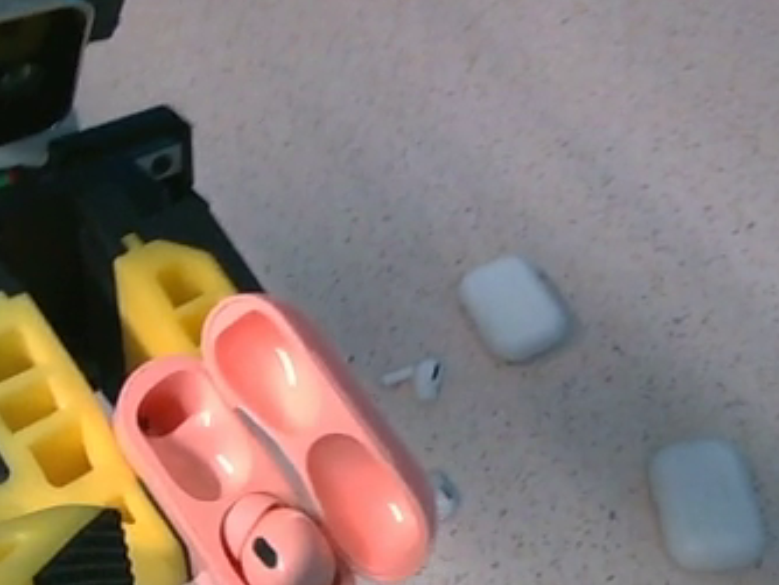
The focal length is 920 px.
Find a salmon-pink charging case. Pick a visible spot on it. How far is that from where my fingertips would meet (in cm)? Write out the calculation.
Where the fingertips would meet: at (460, 551), depth ≈ 9.3 cm
Salmon-pink charging case: at (290, 492), depth ≈ 16.9 cm
Ahead = object depth − fingertip depth = 16.9 − 9.3 = 7.6 cm
Right of the fingertips ≈ -3.0 cm
Down from the fingertips ≈ 1.7 cm
Total distance = √(ahead² + right² + down²) = √(7.6² + (-3.0)² + 1.7²) = 8.3 cm
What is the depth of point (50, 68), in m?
0.168
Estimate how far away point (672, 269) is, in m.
0.522
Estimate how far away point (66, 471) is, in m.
0.171
